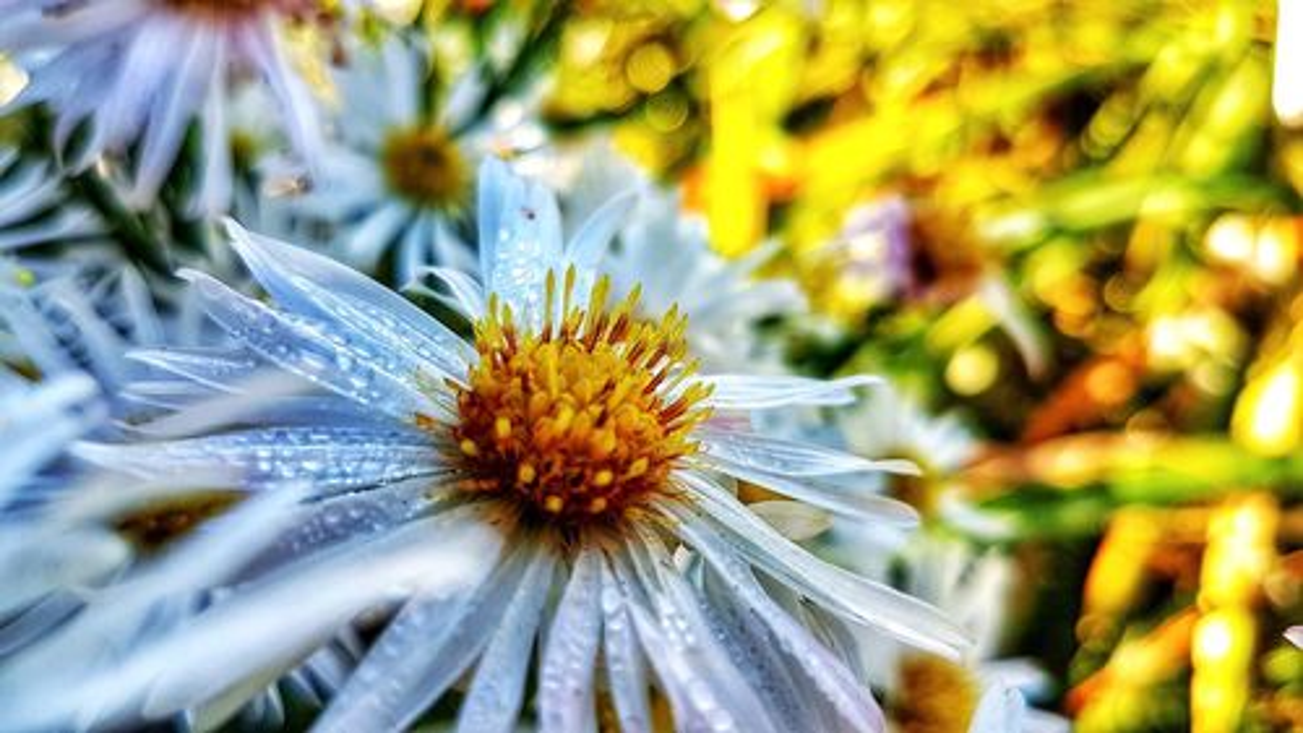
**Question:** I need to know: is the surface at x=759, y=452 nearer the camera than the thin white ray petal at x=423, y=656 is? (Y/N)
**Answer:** N

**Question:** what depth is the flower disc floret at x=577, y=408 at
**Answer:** approx. 0.096 m

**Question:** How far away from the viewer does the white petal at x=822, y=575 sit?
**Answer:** approx. 0.088 m

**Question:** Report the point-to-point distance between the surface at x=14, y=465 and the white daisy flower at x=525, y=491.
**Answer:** approx. 0.023 m

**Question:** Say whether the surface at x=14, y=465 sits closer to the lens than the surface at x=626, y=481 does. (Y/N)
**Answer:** Y

